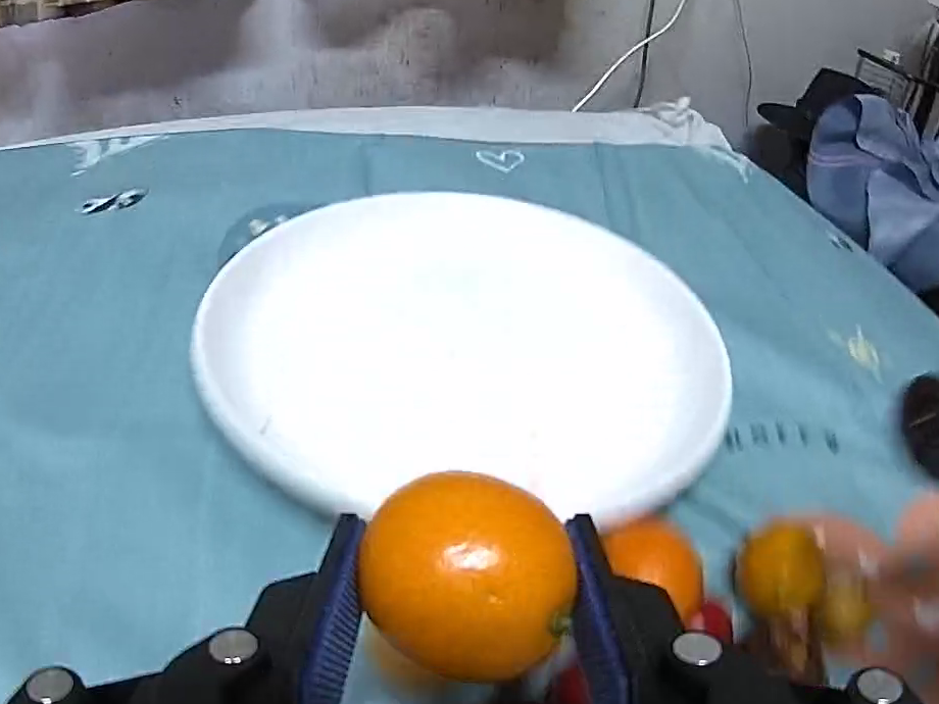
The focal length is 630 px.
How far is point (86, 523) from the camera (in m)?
0.21
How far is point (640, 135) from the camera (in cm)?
59.0
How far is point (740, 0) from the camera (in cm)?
103.6
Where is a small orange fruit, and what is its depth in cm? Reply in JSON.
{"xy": [464, 561], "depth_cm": 9.2}
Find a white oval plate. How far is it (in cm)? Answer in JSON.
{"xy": [386, 341], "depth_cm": 31.6}
